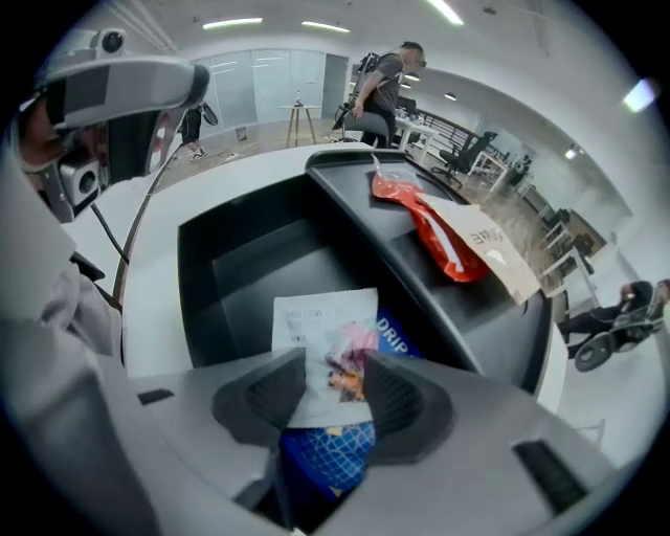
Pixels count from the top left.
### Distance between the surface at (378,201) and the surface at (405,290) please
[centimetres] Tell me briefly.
The distance separating the surface at (378,201) and the surface at (405,290) is roughly 7.1 cm.

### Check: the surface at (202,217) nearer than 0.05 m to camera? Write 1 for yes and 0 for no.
0

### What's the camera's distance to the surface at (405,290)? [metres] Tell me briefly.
The surface at (405,290) appears at a camera distance of 0.079 m.

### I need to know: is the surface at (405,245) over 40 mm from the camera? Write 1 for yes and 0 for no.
1

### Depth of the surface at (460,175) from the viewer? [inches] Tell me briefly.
In this image, the depth of the surface at (460,175) is roughly 103.8 in.

